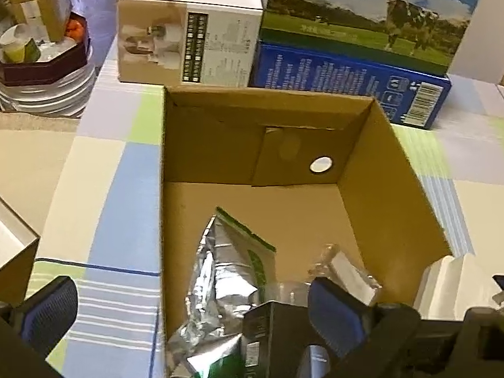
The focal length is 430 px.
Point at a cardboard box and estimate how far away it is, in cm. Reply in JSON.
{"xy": [187, 20], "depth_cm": 50.5}
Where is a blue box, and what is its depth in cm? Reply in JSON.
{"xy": [411, 98], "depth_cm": 53.8}
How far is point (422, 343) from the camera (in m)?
0.080
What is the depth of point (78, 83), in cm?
109.4
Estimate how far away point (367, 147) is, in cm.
40.7
